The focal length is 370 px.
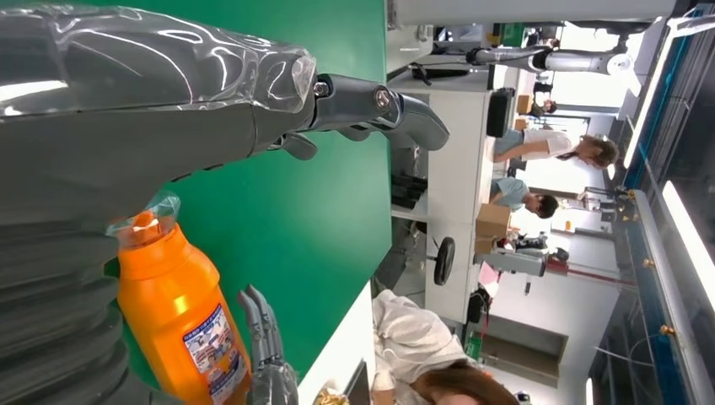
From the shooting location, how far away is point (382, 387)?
103.2 centimetres
